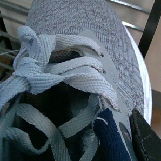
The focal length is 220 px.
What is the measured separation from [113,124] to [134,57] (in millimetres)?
80

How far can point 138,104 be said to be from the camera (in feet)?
0.43

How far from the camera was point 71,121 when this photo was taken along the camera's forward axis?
11.8cm

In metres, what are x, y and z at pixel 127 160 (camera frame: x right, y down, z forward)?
(0.014, 0.024, 0.065)

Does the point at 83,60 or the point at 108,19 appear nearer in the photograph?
the point at 83,60

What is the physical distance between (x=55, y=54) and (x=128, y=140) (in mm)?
57

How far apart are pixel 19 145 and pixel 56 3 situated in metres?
0.11

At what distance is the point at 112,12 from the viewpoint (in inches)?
6.30

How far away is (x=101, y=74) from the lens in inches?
4.05

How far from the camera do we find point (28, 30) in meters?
0.11

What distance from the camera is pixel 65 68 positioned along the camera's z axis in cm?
9.8

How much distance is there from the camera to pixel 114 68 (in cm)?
13.2

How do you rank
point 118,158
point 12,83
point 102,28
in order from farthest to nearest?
1. point 102,28
2. point 12,83
3. point 118,158

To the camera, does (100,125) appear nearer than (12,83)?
Yes

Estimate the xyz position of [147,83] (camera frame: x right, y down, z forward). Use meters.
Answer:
(0.045, 0.002, 0.141)

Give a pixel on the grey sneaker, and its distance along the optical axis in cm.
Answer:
[83, 38], 11.9 cm

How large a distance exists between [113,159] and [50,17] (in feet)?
0.39

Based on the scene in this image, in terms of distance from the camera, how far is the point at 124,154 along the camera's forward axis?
67 mm
